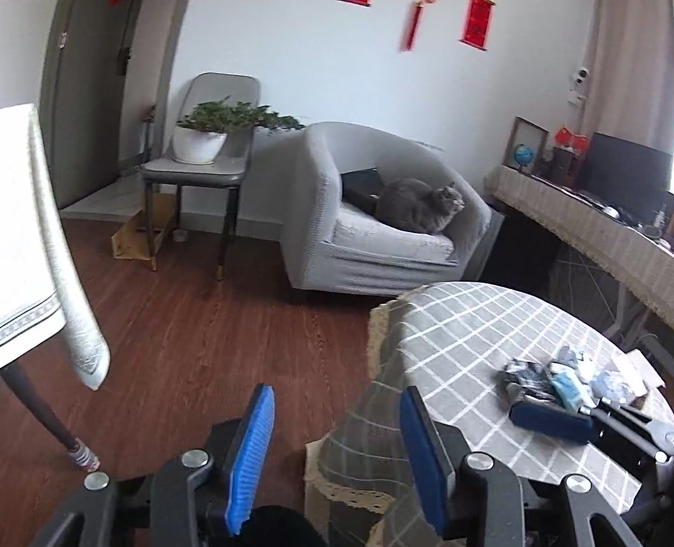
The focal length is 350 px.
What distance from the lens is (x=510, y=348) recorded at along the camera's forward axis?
0.392 meters

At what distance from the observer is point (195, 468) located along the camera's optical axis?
2.65 inches

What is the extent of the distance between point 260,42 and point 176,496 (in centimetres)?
175.2

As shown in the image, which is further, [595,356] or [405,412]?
[595,356]

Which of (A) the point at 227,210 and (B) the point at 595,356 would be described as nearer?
(B) the point at 595,356

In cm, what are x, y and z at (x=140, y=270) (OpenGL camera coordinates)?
(-81.7, 2.7, -129.2)

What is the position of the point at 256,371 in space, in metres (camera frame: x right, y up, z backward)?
(-0.232, -0.282, -0.960)

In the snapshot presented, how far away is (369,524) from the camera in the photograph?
1.617ft

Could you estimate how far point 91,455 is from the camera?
536 mm

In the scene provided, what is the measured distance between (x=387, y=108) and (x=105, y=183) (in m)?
2.101

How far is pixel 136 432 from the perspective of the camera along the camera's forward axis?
2.202 feet

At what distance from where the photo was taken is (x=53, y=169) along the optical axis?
1546 mm

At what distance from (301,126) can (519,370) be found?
1.355 metres

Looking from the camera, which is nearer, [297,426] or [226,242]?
[297,426]

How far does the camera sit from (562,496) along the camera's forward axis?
0.054 metres

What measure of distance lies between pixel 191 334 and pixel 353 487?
33.21 inches

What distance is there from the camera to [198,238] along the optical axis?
1659mm

